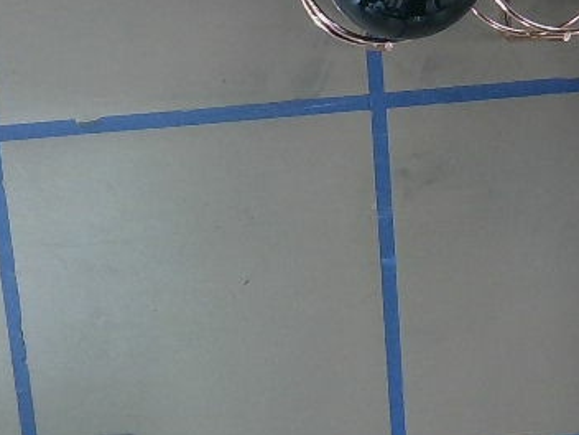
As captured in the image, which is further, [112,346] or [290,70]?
[112,346]

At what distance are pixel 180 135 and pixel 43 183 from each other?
0.301ft

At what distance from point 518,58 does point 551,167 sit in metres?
0.073

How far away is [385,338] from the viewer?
506 millimetres

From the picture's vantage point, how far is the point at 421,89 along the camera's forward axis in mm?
474

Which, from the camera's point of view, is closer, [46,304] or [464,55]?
[464,55]

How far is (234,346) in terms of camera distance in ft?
1.668

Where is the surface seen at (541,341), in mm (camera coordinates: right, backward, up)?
(166, -506, -82)

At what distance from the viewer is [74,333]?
0.507 metres

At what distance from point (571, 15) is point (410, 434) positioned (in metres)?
0.290

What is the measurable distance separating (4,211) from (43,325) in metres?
0.078

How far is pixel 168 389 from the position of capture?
1.688ft

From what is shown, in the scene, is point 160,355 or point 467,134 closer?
point 467,134

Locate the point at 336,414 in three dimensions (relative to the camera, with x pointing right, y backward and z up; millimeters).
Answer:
(31, -517, -130)

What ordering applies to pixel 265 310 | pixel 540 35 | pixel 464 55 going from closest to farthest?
pixel 540 35 < pixel 464 55 < pixel 265 310

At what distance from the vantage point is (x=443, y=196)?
0.487 meters

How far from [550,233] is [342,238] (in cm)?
13.4

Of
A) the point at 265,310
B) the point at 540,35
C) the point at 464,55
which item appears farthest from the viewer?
the point at 265,310

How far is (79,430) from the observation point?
521 millimetres

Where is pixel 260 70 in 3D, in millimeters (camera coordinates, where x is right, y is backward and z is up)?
(-18, -472, 92)

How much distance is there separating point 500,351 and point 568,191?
11.4 centimetres

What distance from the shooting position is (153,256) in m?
0.496

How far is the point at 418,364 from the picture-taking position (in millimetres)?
510
